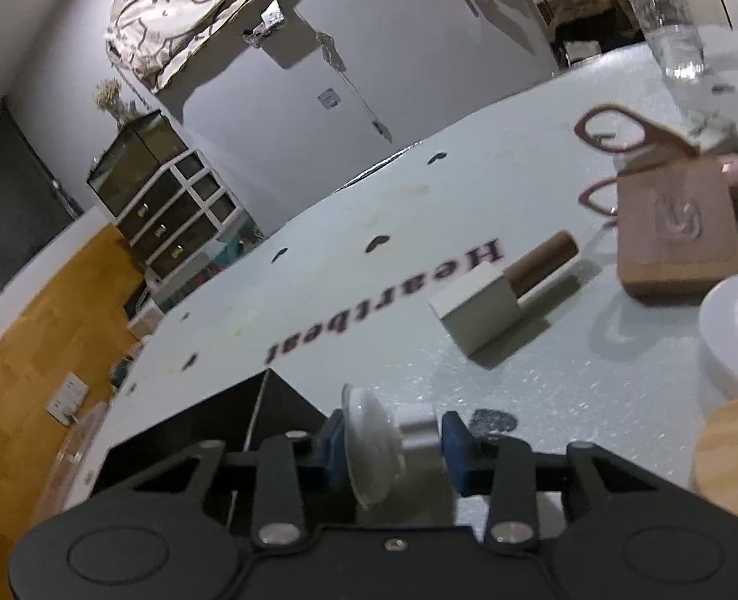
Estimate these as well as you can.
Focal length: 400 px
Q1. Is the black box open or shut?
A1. Open at the top

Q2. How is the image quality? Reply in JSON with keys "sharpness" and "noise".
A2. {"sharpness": "somewhat soft", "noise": "grainy"}

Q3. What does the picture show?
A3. A black gripper holds a small white object above a pale table scattered with small items, with a set of drawers and a grey wall behind.

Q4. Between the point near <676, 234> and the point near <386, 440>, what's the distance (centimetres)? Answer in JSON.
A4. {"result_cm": 15.7}

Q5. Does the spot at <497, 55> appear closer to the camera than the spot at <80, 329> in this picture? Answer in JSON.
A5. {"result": true}

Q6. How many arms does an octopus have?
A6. An octopus has eight arms.

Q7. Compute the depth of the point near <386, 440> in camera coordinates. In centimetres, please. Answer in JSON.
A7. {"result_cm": 12.5}

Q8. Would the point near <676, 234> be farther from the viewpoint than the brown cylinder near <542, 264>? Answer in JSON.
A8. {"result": false}

